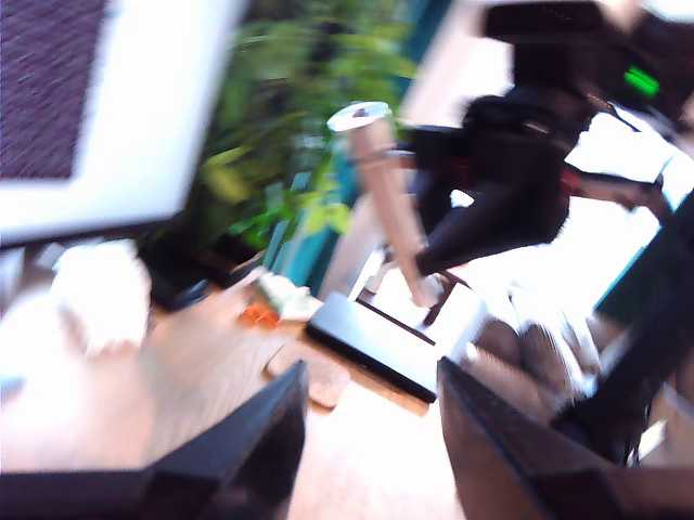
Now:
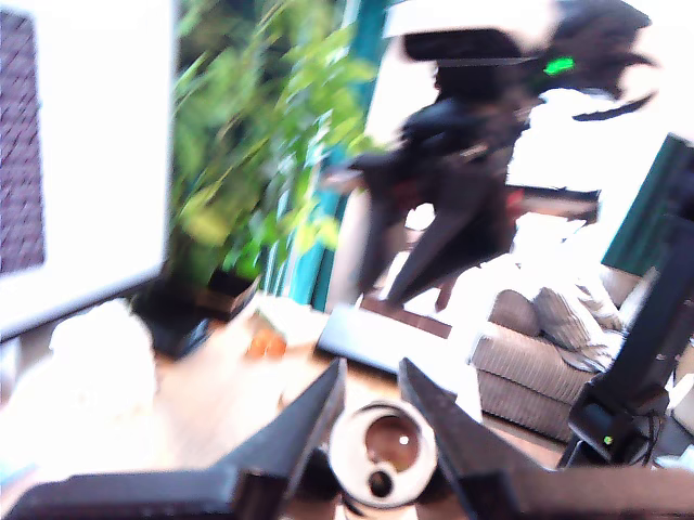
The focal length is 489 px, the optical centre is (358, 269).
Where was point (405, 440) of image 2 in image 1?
moved
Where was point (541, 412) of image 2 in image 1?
hidden
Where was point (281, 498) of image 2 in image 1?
on the gripper
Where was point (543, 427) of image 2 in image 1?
hidden
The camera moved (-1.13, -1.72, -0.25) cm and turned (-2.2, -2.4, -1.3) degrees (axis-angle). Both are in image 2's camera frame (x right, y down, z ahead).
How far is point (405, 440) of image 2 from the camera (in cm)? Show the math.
In image 1: it moved, so can't triangulate
Depth by eye ≈ 9.1 cm
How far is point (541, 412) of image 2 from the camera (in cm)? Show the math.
In image 1: hidden, so can't triangulate
Depth by eye ≈ 163.1 cm
